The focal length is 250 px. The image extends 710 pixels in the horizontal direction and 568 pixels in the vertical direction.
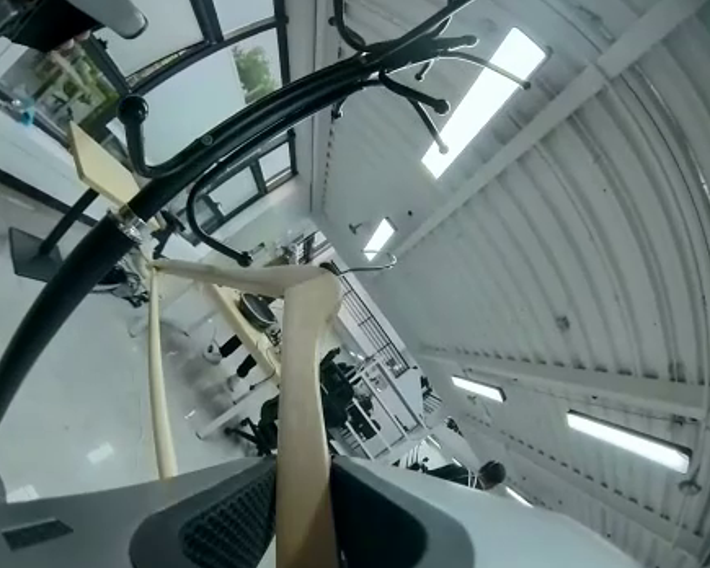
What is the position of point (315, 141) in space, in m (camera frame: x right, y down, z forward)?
(-0.450, -1.879, 3.059)

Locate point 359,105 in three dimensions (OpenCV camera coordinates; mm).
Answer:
(108, -1839, 2354)

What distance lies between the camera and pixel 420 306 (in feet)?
13.107

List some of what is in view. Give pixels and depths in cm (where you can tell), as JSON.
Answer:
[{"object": "rack", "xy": [113, 252], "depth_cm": 18.7}, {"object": "hanger", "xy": [294, 382]}]

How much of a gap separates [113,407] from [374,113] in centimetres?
310.4

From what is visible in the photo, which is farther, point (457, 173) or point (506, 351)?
point (506, 351)

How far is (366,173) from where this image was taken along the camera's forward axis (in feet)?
10.171

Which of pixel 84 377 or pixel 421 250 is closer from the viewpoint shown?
pixel 84 377

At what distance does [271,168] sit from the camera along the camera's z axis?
11.434ft

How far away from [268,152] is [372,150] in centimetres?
146.2

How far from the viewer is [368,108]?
2.304 m

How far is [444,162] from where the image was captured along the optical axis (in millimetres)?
1654

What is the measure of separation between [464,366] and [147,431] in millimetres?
3803

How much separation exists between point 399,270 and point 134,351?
3.462 m

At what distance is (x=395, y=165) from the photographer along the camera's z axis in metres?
2.603

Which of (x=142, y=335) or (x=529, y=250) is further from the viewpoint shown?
(x=529, y=250)

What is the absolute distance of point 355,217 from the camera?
4.085m

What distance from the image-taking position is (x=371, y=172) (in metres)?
3.007
